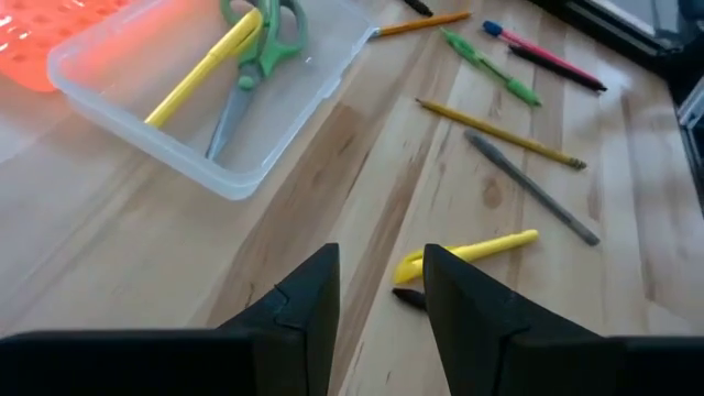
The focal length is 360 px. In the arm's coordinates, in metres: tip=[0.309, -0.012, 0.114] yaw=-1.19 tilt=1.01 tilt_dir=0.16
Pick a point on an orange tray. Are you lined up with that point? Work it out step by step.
Orange tray: at (40, 22)
Spot straight below the gripper: (306, 348)
Error right in the image ≈ -0.205 m
Error up in the image ≈ 0.193 m
Image right, in the arm's axes = (cos(yaw), sin(yaw)) = (cos(-1.19), sin(-1.19)) = (0.372, -0.928)
Image up, in the arm's axes = (-sin(yaw), cos(yaw)) = (0.928, 0.372)
Move = error right · image right + error up · image up = -0.205 · (0.372, -0.928) + 0.193 · (0.928, 0.372) = (0.103, 0.262) m
Target = tip + move = (0.309, -0.012) + (0.103, 0.262) = (0.412, 0.250) m
Length of the move = √(0.103² + 0.262²) = 0.282 m
Lined up (within 0.02 m)? 0.282 ≥ 0.02, so no
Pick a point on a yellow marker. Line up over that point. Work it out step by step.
Yellow marker: at (235, 42)
Spot straight below the gripper: (306, 348)
Error right in the image ≈ -0.078 m
Error up in the image ≈ 0.204 m
Image right, in the arm's axes = (cos(yaw), sin(yaw)) = (cos(-1.19), sin(-1.19)) = (0.372, -0.928)
Image up, in the arm's axes = (-sin(yaw), cos(yaw)) = (0.928, 0.372)
Move = error right · image right + error up · image up = -0.078 · (0.372, -0.928) + 0.204 · (0.928, 0.372) = (0.160, 0.148) m
Target = tip + move = (0.309, -0.012) + (0.160, 0.148) = (0.469, 0.136) m
Length of the move = √(0.160² + 0.148²) = 0.218 m
Lined up before moving (within 0.02 m)? 0.218 ≥ 0.02, so no
